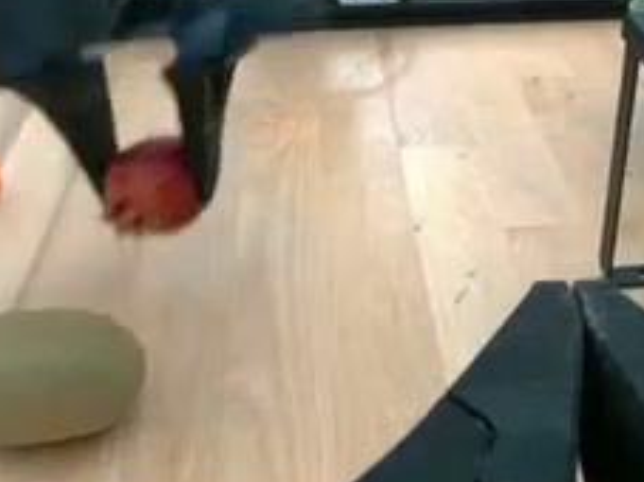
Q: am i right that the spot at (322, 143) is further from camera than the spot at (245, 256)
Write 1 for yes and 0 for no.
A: 1
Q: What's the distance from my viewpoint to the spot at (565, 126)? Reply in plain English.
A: Its depth is about 22.8 inches.
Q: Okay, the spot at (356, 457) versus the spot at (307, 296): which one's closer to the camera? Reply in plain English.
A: the spot at (356, 457)
